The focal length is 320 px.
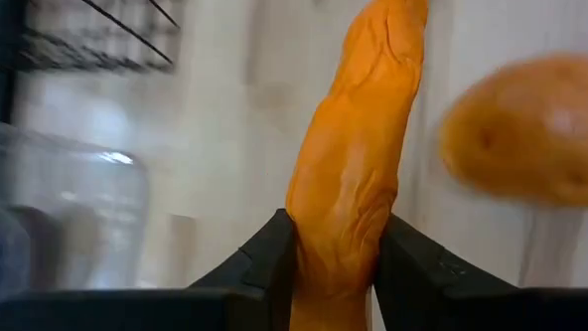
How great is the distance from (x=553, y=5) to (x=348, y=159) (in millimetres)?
169

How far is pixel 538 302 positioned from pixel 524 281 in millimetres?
164

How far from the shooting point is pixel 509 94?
131 millimetres

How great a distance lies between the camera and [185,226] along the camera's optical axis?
235 millimetres

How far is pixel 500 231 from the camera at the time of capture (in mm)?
167

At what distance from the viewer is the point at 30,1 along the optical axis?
301mm

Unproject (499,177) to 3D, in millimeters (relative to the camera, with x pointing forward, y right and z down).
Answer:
(133, 87, 5)

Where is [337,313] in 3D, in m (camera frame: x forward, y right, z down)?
(0.086, 0.012, 0.040)

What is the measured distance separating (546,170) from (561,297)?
11.2 centimetres

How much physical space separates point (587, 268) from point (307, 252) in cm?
15.9

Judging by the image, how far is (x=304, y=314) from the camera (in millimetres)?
89

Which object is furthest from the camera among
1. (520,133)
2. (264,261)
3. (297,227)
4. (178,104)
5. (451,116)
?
(178,104)

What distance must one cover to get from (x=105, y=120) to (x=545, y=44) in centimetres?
30.9

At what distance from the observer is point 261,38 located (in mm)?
225

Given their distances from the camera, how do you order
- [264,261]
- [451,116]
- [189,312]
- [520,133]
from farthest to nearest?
[451,116] → [520,133] → [264,261] → [189,312]

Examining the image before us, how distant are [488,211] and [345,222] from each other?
0.126 m

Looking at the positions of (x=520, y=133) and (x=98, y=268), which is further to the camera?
(x=98, y=268)

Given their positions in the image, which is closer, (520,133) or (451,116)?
(520,133)

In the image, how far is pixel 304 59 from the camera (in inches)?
8.38

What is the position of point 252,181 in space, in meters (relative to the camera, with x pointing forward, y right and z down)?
(0.219, -0.028, 0.011)

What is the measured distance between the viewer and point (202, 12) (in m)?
0.244

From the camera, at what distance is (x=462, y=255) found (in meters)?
0.173

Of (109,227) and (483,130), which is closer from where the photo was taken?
(483,130)
